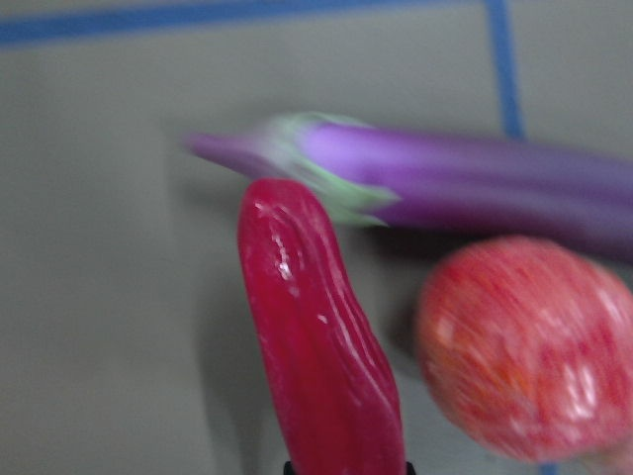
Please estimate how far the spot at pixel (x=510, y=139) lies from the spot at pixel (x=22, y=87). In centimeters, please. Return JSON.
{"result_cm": 20.2}

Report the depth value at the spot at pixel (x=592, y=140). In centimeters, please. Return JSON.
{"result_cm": 20.6}

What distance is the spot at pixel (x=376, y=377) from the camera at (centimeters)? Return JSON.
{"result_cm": 13.5}

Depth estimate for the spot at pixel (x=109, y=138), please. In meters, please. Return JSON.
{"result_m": 0.183}

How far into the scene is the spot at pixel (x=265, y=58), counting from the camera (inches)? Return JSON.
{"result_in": 7.3}

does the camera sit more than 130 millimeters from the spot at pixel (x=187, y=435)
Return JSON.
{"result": true}

